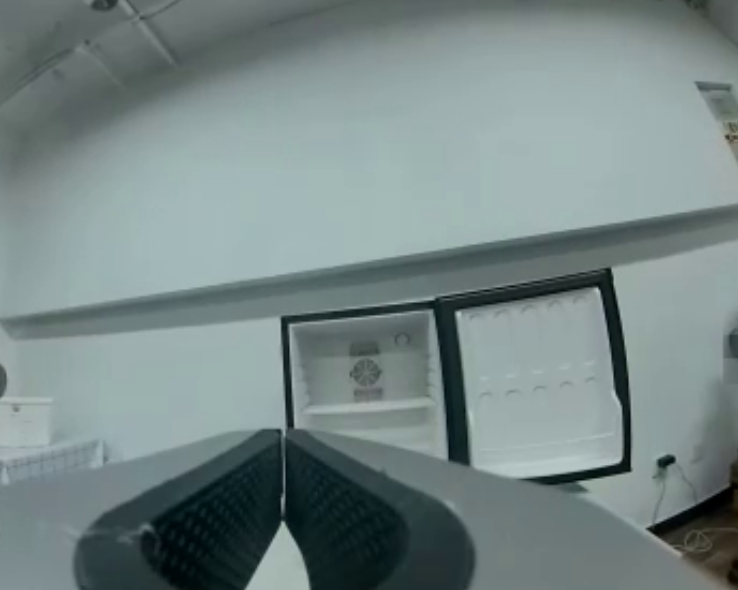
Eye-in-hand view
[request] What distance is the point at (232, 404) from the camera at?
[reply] About 53.0 inches.
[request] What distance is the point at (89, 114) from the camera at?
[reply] About 60.7 inches.
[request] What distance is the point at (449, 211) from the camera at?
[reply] About 51.2 inches.
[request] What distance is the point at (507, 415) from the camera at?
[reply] About 28.2 inches.
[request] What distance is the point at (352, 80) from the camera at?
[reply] About 56.3 inches.
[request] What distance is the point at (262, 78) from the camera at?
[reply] About 57.9 inches.
